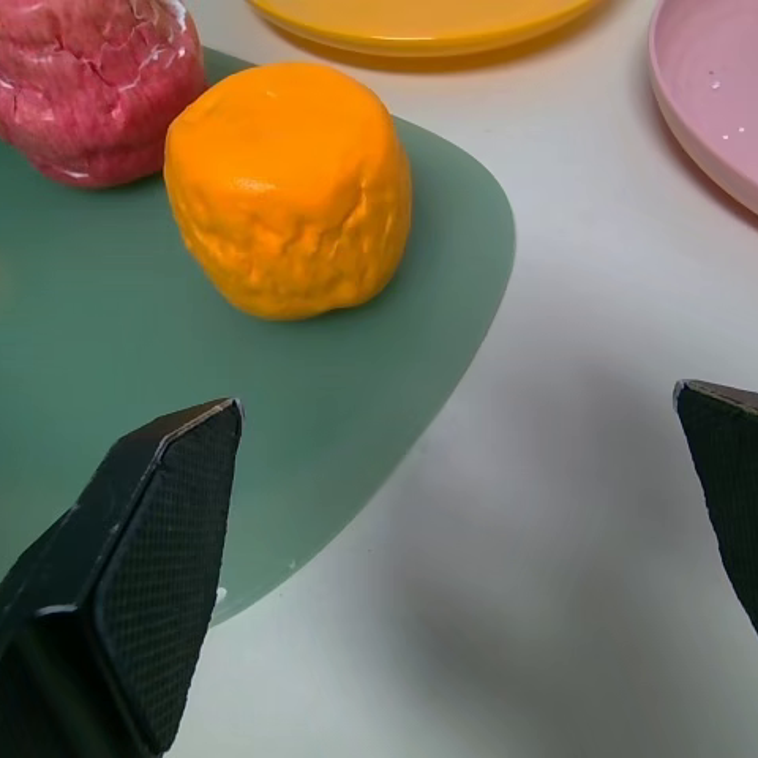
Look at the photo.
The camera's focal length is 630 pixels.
width of the orange round at x=291, y=188 in scene = 6.3 centimeters
the orange round at x=291, y=188 camera depth = 14.8 centimeters
